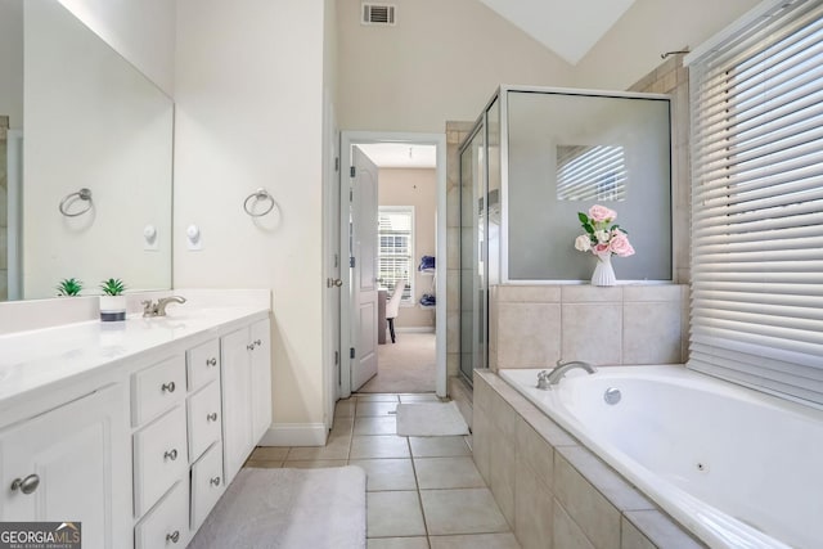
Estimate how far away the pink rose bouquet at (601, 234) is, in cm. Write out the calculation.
Edge pixels: (574, 247), (633, 247)
True size ≈ 30.1 cm
Apparent size = 633 - 574 = 59 px
Focal length ≈ 380 px
Depth = focal length * true size / apparent size = 380 * 30.1 / 59 = 193.9 cm
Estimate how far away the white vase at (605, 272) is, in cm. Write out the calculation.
Edge pixels: (604, 253), (604, 286)
True size ≈ 17.2 cm
Apparent size = 286 - 253 = 33 px
Depth = focal length * true size / apparent size = 380 * 17.2 / 33 = 198.1 cm
